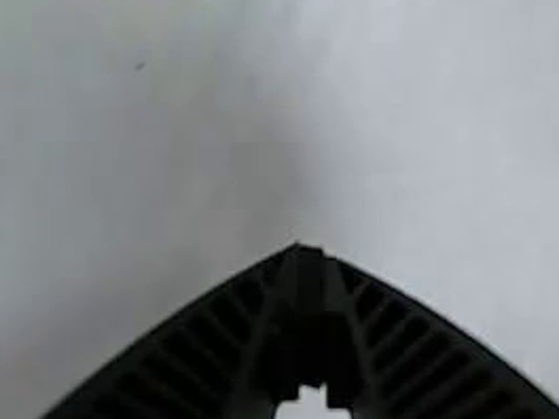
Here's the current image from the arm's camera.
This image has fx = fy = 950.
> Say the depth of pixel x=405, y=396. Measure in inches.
I'd estimate 4.1in.
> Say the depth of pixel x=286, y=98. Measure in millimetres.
I'd estimate 153mm.
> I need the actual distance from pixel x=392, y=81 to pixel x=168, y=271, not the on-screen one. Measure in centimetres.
About 4.7cm.
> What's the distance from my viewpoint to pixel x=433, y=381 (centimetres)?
Estimated at 10.7cm.
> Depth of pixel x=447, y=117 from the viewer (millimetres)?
It's roughly 150mm from the lens.
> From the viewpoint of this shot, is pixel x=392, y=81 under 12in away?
Yep.
